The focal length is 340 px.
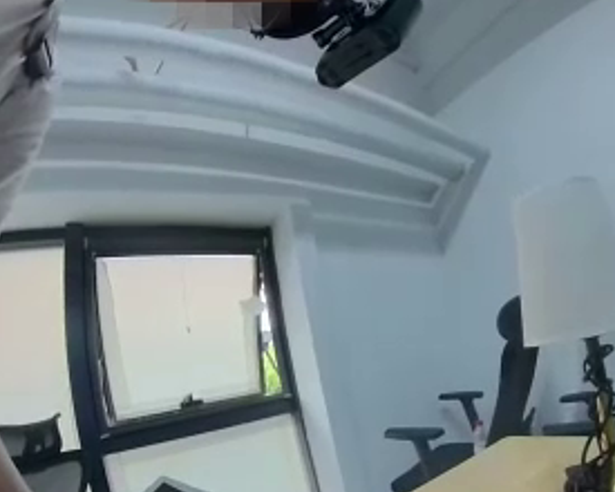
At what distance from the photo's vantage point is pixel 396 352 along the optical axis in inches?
63.56

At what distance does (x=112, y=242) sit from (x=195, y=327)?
553 mm

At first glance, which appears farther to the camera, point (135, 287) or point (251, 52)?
point (135, 287)

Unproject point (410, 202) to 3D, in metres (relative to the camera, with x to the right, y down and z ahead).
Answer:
(0.623, -0.290, 2.092)

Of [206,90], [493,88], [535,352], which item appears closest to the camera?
[535,352]

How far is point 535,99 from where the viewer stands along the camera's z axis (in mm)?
1515

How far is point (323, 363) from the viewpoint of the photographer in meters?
1.380

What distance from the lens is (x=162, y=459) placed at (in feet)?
4.249

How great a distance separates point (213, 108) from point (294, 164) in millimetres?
528

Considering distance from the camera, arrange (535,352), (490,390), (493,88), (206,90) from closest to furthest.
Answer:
(535,352), (206,90), (490,390), (493,88)

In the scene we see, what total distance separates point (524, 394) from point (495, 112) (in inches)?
61.15

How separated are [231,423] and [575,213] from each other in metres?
1.543

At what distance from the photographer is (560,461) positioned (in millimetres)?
353

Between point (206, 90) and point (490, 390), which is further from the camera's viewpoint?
point (490, 390)

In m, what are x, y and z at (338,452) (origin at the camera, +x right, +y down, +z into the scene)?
(0.093, 0.840, 1.228)

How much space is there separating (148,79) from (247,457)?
1.579 meters

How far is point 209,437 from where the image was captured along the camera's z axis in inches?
55.00

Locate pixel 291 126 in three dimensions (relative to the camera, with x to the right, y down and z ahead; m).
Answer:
(-0.077, -0.512, 1.518)

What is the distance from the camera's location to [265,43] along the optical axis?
6.510 ft

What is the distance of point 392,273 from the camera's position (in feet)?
5.911

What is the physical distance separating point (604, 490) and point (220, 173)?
1.686 metres

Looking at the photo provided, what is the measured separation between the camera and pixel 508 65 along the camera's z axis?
168.9 centimetres
